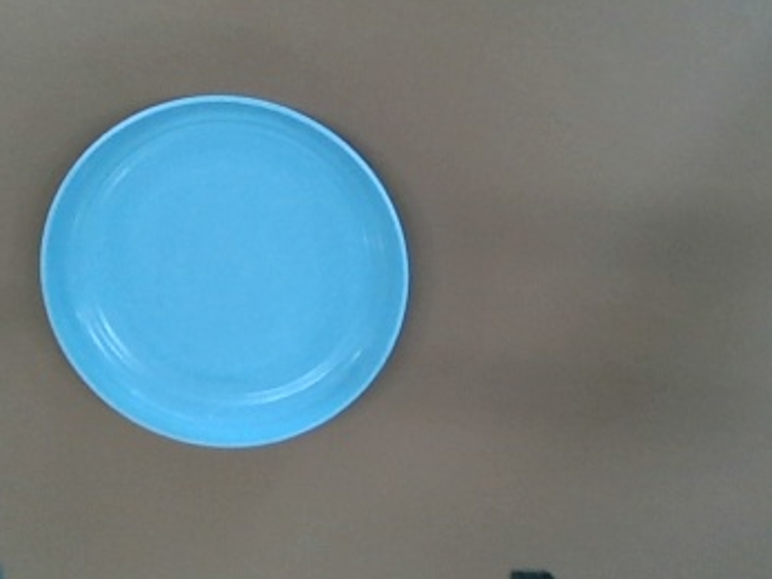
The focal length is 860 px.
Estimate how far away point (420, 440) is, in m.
0.519
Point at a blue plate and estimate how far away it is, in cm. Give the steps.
Pixel: (222, 258)
Edge pixels: (60, 188), (389, 353)
Size in the image = sqrt((389 - 60)^2 + (353 - 188)^2) = 368 px
True size: about 20.2 cm
Distance = focal length * true size / size in the image = 860 * 20.2 / 368 = 47.2 cm
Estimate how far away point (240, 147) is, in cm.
46.5
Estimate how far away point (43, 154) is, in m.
0.473
